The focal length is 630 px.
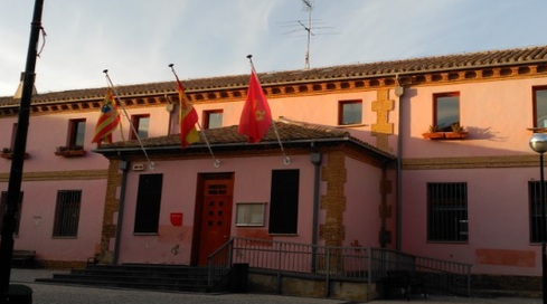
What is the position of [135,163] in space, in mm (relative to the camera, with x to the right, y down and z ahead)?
(-4307, 365, 19753)

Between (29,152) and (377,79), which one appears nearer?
(377,79)

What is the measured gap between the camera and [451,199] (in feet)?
62.5

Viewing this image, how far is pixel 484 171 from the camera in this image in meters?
18.6

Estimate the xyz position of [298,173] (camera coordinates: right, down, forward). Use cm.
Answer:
(68, 60, 1742)

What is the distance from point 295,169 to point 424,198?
4534 mm

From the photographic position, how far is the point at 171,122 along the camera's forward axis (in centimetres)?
2377

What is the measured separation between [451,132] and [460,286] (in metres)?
4.63

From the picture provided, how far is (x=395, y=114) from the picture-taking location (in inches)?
790

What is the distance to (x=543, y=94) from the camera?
730 inches

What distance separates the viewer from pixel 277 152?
17.8m

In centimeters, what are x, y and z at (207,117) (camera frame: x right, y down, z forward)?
(-246, -128, 2346)

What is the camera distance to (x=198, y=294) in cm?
1445

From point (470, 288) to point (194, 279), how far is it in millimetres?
7498

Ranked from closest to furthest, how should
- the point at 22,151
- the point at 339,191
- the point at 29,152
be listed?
the point at 22,151
the point at 339,191
the point at 29,152

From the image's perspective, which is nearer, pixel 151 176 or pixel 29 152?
pixel 151 176

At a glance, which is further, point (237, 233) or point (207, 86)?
point (207, 86)

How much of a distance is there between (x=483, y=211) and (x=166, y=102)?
12220mm

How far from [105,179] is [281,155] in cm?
912

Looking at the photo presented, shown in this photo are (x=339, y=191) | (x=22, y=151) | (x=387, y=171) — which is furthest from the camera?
(x=387, y=171)

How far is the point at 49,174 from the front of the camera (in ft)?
83.2

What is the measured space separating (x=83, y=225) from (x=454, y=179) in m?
13.8

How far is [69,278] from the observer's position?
17.0 metres
